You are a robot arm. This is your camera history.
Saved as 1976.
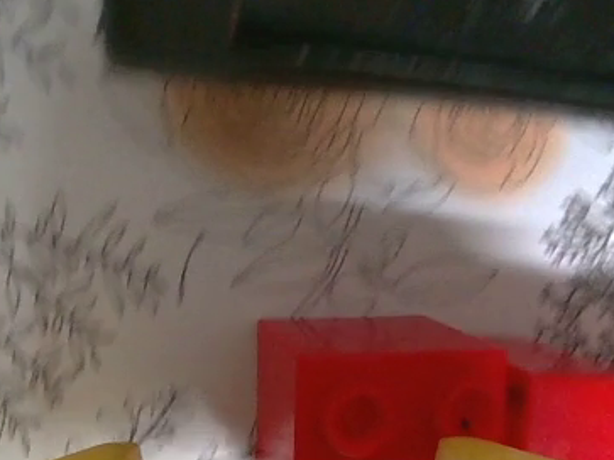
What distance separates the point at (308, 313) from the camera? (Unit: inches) 4.7 inches
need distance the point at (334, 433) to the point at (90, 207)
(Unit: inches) 2.1 inches
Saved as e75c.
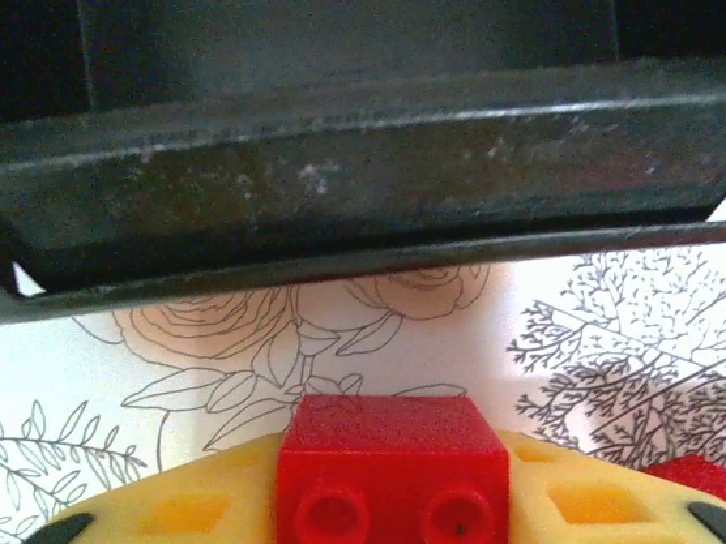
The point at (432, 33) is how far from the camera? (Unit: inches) 3.7 inches
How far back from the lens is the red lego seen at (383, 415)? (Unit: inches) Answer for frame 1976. 3.8 inches
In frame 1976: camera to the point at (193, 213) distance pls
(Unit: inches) 4.4 inches
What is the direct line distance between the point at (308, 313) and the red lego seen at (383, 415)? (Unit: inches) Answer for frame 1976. 1.1 inches
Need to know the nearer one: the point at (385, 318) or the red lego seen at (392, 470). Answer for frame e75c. the red lego seen at (392, 470)
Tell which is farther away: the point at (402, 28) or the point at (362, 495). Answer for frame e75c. the point at (402, 28)
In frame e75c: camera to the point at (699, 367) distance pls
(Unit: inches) 3.9 inches
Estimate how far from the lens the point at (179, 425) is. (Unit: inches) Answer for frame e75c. 3.8 inches
